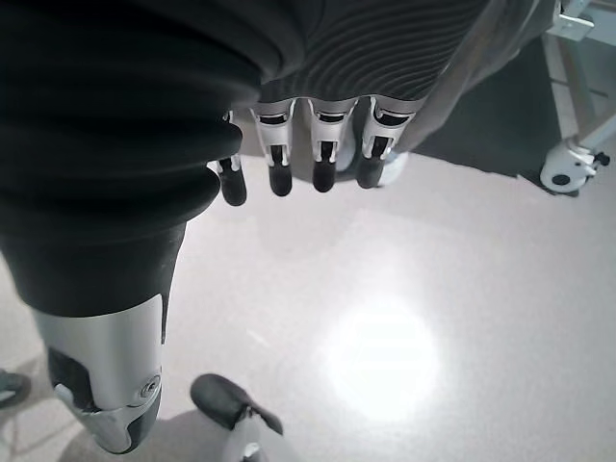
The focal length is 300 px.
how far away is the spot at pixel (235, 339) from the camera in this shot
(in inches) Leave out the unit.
24.3
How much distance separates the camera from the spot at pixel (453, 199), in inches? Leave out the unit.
31.2
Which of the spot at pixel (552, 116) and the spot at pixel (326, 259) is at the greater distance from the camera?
spot at pixel (552, 116)
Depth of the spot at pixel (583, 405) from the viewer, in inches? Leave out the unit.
24.8
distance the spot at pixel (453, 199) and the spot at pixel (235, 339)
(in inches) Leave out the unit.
25.9
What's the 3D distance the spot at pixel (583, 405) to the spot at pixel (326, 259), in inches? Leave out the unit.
25.3
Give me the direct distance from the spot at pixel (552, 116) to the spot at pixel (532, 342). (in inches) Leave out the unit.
33.3
